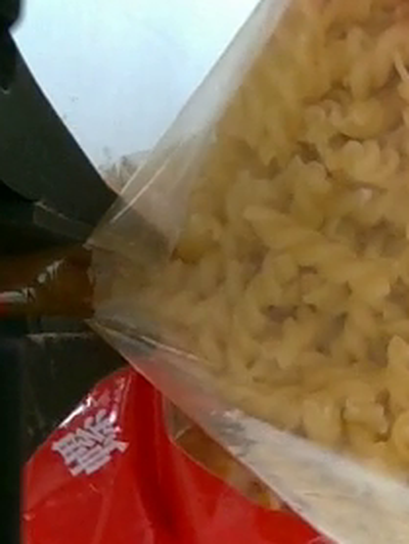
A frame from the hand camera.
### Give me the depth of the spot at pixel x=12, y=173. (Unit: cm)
7.9 cm

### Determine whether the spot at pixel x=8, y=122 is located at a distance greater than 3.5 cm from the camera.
Yes

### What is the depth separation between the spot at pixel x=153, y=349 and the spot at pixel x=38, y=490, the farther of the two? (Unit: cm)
3.0 cm

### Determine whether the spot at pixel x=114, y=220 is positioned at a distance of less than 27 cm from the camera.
Yes

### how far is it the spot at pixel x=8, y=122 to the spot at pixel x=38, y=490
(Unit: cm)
9.1 cm

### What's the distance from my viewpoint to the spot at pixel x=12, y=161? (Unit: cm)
7.9 cm

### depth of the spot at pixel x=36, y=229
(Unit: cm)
9.5 cm

